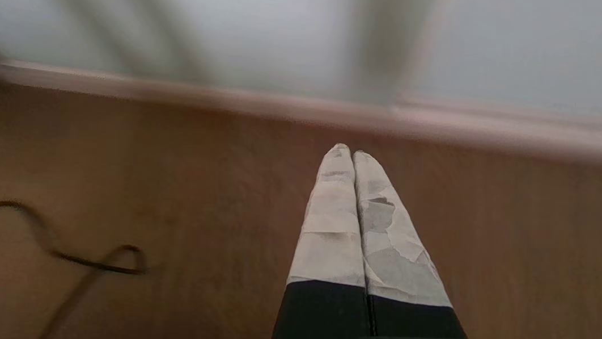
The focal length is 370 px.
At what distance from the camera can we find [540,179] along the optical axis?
32.96 inches

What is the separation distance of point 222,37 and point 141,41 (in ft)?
0.525

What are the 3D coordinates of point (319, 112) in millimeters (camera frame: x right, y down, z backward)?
(44, -126, -809)

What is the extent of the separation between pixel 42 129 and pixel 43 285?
14.02 inches

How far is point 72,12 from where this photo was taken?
23.81 inches

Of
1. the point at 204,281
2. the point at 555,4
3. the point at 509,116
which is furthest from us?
the point at 204,281

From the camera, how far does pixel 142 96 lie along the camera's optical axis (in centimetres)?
85.9

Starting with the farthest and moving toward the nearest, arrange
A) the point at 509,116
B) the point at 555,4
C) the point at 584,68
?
the point at 509,116
the point at 584,68
the point at 555,4

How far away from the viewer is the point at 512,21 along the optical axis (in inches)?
18.02

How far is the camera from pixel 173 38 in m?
0.634

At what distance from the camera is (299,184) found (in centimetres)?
83.6

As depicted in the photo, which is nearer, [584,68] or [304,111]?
[584,68]

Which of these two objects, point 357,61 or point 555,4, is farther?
point 357,61

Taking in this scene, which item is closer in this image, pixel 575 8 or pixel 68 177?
pixel 575 8

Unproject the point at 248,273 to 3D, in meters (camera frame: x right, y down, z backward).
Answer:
(-0.111, 0.224, -0.780)

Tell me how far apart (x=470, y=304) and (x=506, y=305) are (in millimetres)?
80

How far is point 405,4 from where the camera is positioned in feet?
1.522

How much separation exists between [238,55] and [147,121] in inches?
13.84

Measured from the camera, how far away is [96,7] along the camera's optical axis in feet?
1.904

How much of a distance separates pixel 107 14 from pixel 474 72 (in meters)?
0.590

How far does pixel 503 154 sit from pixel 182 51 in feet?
2.444

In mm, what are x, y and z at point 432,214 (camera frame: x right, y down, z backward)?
(300, 104, -813)

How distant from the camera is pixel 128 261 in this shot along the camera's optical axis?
787mm
